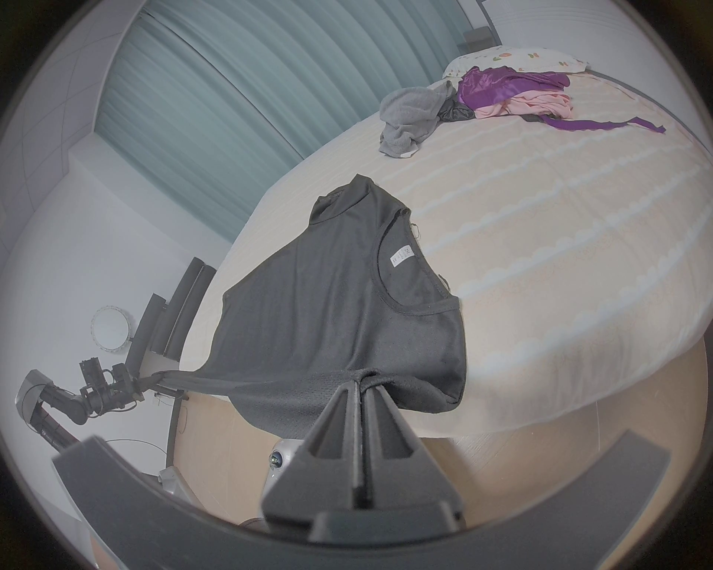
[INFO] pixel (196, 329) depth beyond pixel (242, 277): 0.09 meters.
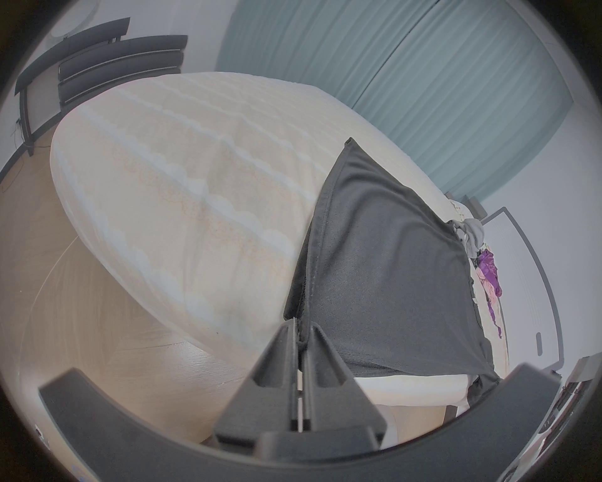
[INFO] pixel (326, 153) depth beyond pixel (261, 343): 0.17 meters.
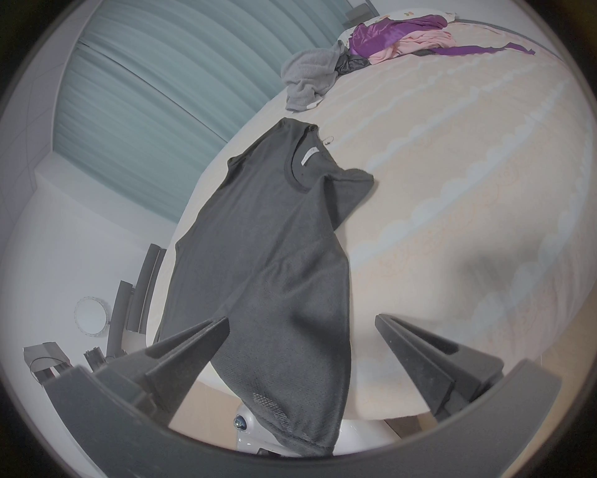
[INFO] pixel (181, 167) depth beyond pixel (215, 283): 1.29 meters.
